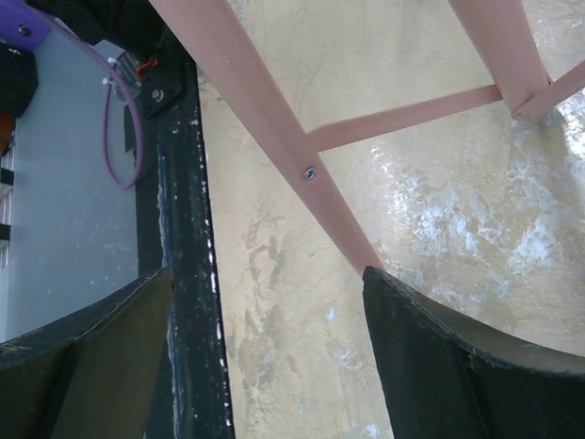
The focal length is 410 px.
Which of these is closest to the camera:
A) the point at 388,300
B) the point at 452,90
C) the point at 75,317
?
the point at 75,317

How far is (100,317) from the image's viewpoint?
91 millimetres

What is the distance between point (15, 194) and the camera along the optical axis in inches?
27.90

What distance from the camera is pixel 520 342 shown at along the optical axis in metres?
0.084

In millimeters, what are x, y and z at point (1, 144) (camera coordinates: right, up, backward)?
(-573, 148, -767)

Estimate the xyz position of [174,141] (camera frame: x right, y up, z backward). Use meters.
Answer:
(-0.126, 0.083, -0.430)

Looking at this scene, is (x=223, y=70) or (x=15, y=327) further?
(x=15, y=327)

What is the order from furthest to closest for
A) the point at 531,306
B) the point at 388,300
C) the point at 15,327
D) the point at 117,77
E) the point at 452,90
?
the point at 15,327 > the point at 117,77 > the point at 452,90 > the point at 531,306 > the point at 388,300

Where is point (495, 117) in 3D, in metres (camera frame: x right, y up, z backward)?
(0.117, 0.059, -0.243)

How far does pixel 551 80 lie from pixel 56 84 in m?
0.717

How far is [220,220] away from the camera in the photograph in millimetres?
372

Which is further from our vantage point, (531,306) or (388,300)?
(531,306)

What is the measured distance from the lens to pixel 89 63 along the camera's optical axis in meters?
0.598

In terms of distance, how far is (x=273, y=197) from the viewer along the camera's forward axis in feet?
1.107

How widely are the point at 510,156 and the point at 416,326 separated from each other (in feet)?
0.580

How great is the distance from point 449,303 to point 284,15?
27.9 cm

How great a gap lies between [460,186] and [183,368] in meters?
0.278

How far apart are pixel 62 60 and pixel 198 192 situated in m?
0.470

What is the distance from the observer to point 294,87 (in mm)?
344

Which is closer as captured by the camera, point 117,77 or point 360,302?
point 360,302

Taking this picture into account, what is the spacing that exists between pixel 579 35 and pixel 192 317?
339mm

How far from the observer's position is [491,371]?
0.213 ft

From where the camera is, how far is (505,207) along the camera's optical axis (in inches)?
9.10
